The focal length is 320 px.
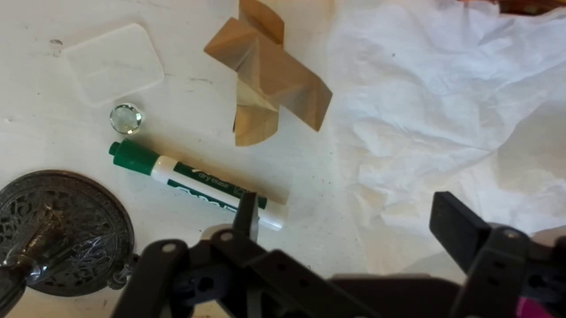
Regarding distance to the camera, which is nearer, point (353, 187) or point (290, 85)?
point (290, 85)

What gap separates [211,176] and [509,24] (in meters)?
0.19

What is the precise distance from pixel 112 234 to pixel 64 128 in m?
0.08

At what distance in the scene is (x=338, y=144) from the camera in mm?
222

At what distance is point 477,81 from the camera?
20.3 cm

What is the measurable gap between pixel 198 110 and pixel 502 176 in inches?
8.04

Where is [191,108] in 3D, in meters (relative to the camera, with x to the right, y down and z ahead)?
(-0.061, -0.034, 0.210)

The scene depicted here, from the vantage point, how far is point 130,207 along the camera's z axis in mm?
226

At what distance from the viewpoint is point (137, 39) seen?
0.641 ft

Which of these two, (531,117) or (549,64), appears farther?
(531,117)

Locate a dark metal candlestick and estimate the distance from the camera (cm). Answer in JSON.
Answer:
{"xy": [66, 230], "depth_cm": 21.0}

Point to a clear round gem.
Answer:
[126,119]

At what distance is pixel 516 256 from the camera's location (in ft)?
0.32

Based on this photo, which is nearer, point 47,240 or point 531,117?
point 47,240

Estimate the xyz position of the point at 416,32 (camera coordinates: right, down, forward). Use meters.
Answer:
(0.074, -0.073, 0.182)

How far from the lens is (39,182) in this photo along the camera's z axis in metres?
0.21

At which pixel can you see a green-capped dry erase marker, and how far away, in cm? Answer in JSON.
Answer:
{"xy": [199, 185], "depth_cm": 20.8}

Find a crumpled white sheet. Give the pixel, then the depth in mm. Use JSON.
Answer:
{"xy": [420, 133], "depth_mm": 217}

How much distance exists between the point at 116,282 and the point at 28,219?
0.07 meters

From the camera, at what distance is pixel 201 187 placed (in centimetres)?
20.8

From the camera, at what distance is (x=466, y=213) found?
131mm
